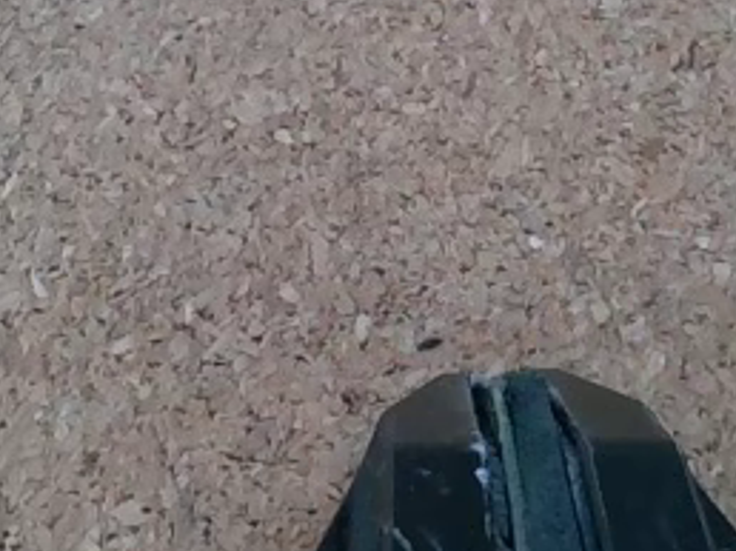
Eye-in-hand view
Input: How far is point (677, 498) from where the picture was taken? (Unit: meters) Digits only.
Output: 0.073
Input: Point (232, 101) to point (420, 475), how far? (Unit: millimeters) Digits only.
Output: 66
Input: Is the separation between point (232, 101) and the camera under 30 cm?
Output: Yep
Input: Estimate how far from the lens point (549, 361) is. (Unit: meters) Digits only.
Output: 0.111
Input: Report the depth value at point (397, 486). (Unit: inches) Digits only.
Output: 2.9
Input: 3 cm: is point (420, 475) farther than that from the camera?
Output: Yep
